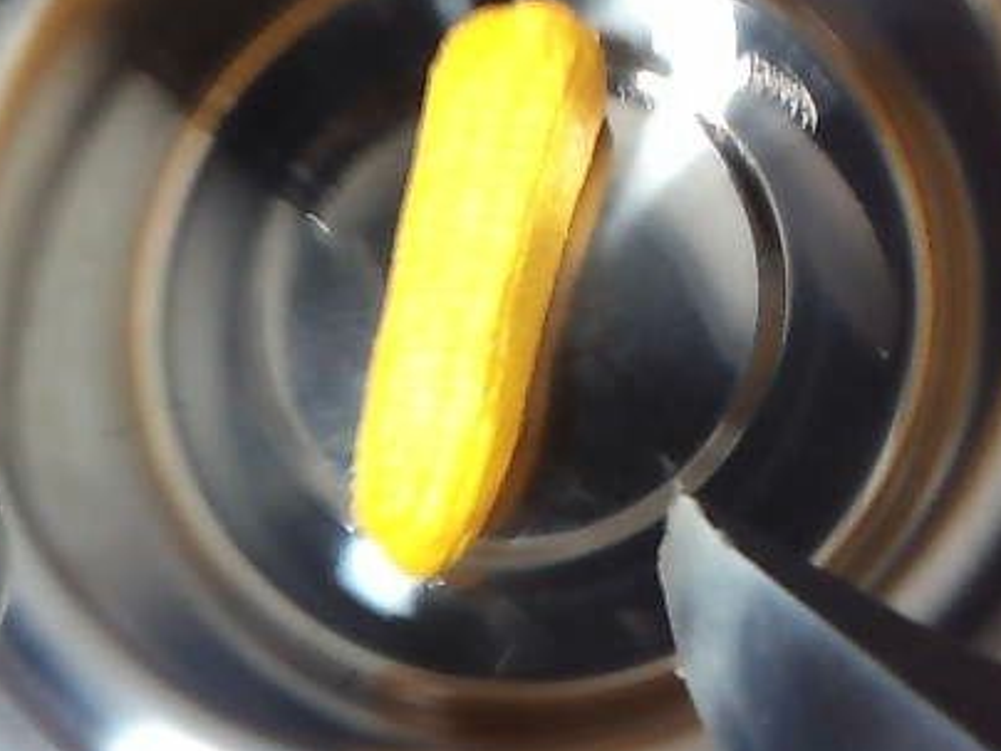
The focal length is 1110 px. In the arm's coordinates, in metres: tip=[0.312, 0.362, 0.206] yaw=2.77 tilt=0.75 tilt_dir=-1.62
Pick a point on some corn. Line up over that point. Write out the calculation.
Corn: pixel (479, 286)
Where the gripper would land: (497, 604)
Gap right in the image: about 0.004 m
Gap up in the image: about 0.063 m
Image right, in the arm's axes = (cos(yaw), sin(yaw)) = (cos(2.77), sin(2.77)) = (-0.932, 0.363)
Image up, in the arm's axes = (-sin(yaw), cos(yaw)) = (-0.363, -0.932)
Move = gap right * image right + gap up * image up = 0.004 * (-0.932, 0.363) + 0.063 * (-0.363, -0.932) = (-0.027, -0.057) m
Goal = tip + move = (0.312, 0.362) + (-0.027, -0.057) = (0.285, 0.305) m
Length of the move = sqrt((-0.027)^2 + (-0.057)^2) = 0.063 m
Lined up before moving (within 0.02 m)? 0.063 >= 0.02, so no
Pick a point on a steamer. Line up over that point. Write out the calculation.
Steamer: pixel (18, 333)
Where the gripper would land: (497, 604)
Gap right in the image: about -0.092 m
Gap up in the image: about 0.053 m
Image right, in the arm's axes = (cos(yaw), sin(yaw)) = (cos(2.77), sin(2.77)) = (-0.932, 0.363)
Image up, in the arm's axes = (-sin(yaw), cos(yaw)) = (-0.363, -0.932)
Move = gap right * image right + gap up * image up = -0.092 * (-0.932, 0.363) + 0.053 * (-0.363, -0.932) = (0.067, -0.083) m
Goal = tip + move = (0.312, 0.362) + (0.067, -0.083) = (0.379, 0.279) m
Length of the move = sqrt(0.067^2 + (-0.083)^2) = 0.107 m
Lined up before moving (within 0.02 m)? 0.107 >= 0.02, so no
